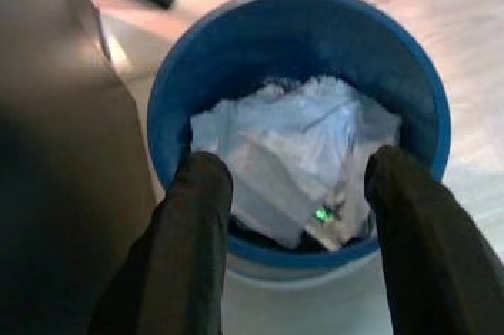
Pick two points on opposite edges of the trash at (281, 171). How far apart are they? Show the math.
Real span ≈ 19.5 cm
Endpoints: (262, 234), (310, 80)
Span in pixels = √((310 - 262)² + (234 - 80)²) = 161 px
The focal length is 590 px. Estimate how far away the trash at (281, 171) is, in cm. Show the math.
Distance from the camera = focal length · real span / span in pixels = 590 · 19.5 / 161 = 71.5 cm
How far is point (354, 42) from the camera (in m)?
0.642
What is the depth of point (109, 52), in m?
0.896
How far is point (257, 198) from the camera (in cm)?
64.6
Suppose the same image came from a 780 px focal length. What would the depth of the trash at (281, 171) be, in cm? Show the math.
Distance from the camera = focal length · real span / span in pixels = 780 · 19.5 / 161 = 94.5 cm
